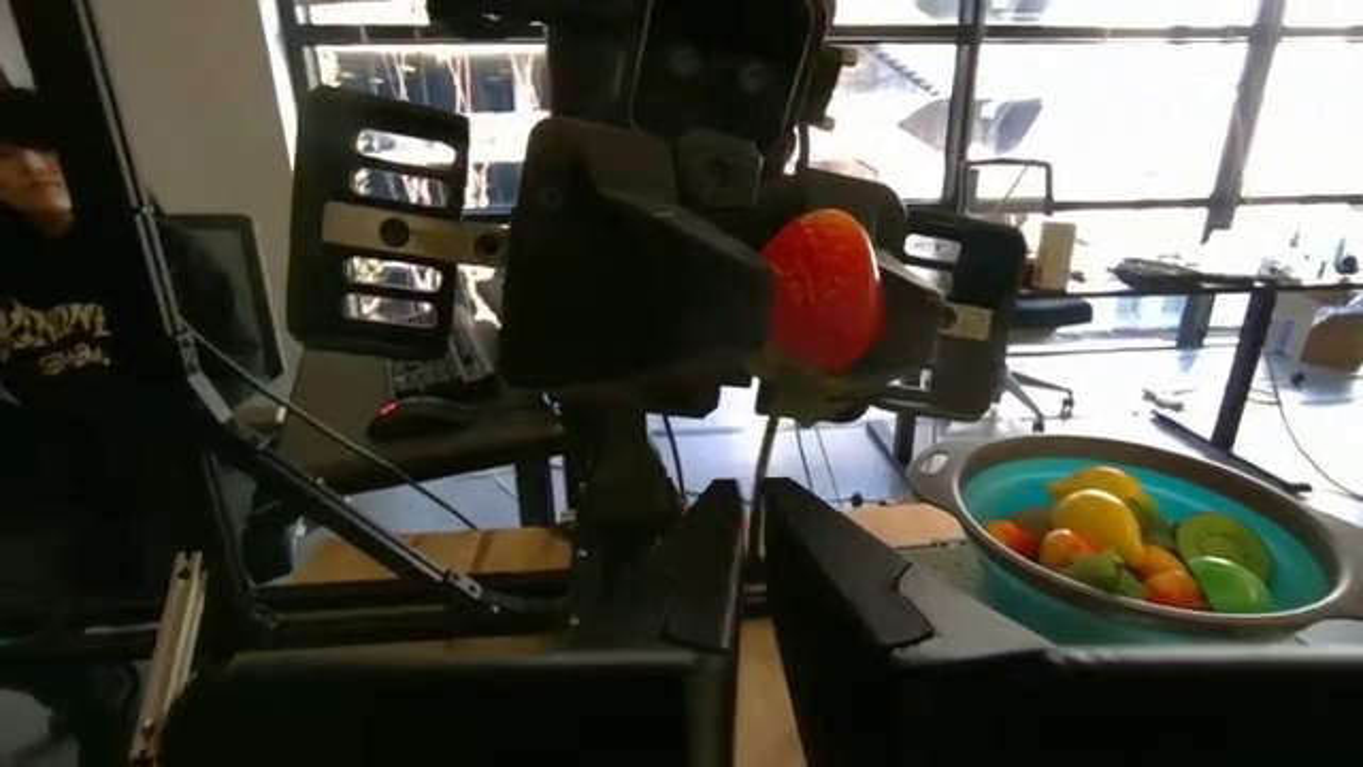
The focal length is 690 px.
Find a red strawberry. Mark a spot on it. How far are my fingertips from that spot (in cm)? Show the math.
Where the fingertips would meet: pixel (762, 500), depth ~ 10.9 cm
Red strawberry: pixel (820, 254), depth ~ 11.8 cm
Ahead = object depth - fingertip depth = 11.8 - 10.9 = 0.9 cm
Right of the fingertips ~ 1.1 cm
Down from the fingertips ~ -4.0 cm
Straight-line distance = sqrt(ahead**2 + right**2 + down**2) = sqrt(0.9**2 + 1.1**2 + (-4.0)**2) = 4.2 cm
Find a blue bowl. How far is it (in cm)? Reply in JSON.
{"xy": [982, 478], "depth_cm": 45.9}
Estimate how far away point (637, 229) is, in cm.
12.9
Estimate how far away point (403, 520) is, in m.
0.842
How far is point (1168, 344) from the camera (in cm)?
369.7
